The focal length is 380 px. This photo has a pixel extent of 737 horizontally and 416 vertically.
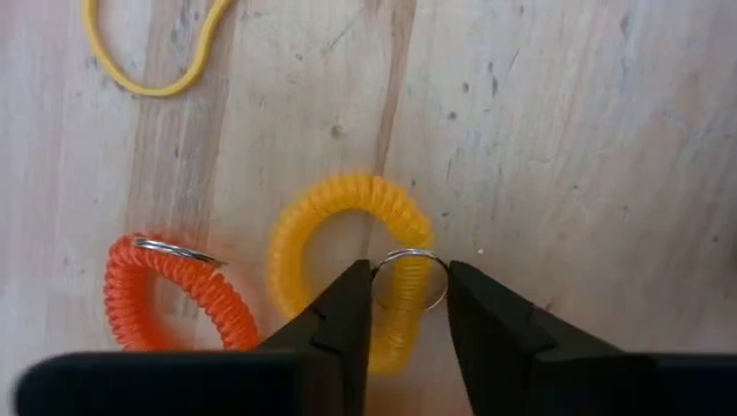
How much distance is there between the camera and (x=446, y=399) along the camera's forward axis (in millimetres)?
101

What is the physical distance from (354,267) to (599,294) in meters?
0.066

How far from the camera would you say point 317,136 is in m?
0.093

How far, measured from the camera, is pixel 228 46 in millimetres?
91

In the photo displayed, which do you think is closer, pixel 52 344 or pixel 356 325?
pixel 356 325

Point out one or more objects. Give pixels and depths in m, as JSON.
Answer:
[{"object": "orange coil", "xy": [172, 294], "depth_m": 0.101}, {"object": "yellow coil", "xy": [334, 220], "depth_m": 0.095}]

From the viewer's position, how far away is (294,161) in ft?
0.307

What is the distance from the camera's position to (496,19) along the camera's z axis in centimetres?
9.0

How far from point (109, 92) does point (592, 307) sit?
13.7 centimetres

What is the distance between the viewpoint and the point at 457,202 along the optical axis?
9.3 cm

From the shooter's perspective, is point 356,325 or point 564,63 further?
point 564,63

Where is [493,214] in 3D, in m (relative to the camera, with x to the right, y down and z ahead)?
(0.031, 0.002, 0.093)

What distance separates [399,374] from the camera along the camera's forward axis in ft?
0.329

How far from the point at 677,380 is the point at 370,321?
0.204 ft

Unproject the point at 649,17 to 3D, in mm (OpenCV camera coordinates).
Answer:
(68, -46, 89)

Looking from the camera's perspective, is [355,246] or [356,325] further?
[355,246]

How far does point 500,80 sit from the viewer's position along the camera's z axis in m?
0.090

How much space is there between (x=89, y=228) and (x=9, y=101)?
0.038 meters
